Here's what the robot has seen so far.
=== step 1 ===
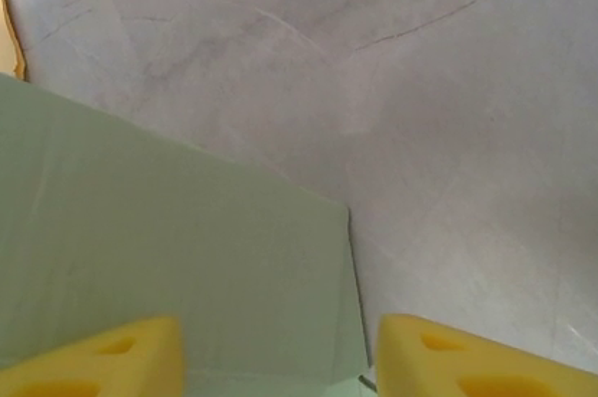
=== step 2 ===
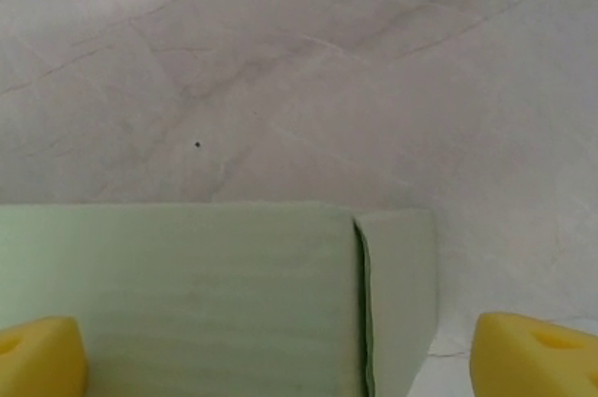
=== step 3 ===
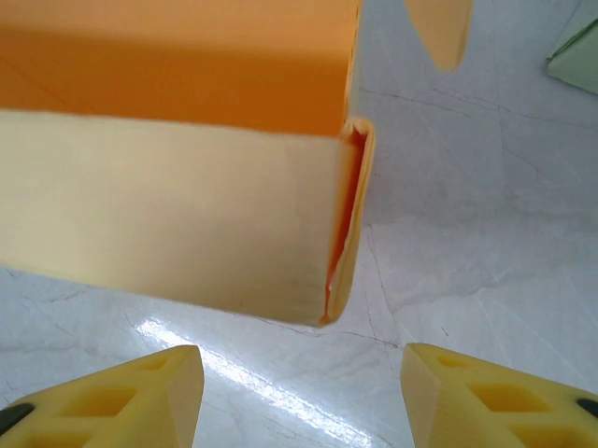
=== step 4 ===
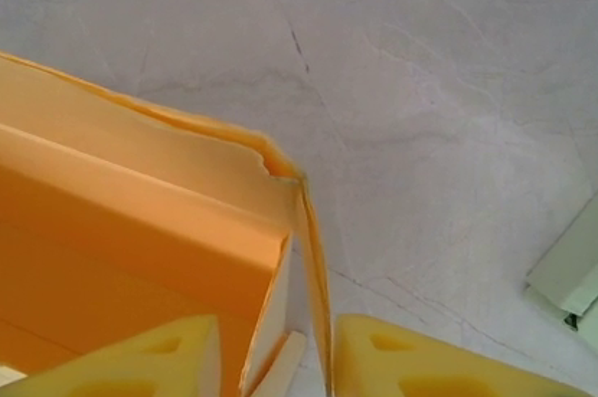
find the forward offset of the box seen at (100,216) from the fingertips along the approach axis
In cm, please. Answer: approximately 8.3 centimetres
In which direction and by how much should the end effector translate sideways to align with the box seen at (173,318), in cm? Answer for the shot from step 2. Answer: 1.7 centimetres to the left
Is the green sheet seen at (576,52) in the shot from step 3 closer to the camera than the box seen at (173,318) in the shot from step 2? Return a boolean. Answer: false
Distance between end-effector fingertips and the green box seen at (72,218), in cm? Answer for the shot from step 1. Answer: approximately 3.9 centimetres
